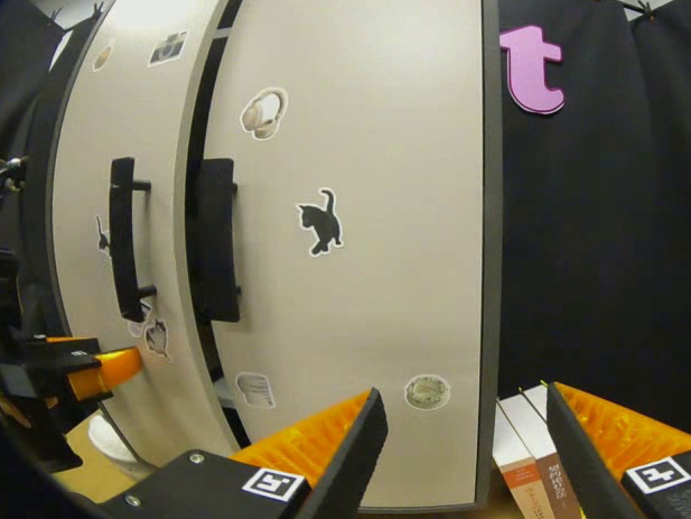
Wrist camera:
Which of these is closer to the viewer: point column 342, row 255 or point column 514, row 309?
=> point column 342, row 255
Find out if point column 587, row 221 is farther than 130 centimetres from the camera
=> No
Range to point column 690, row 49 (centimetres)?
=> 41.1
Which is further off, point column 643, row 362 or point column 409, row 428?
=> point column 643, row 362
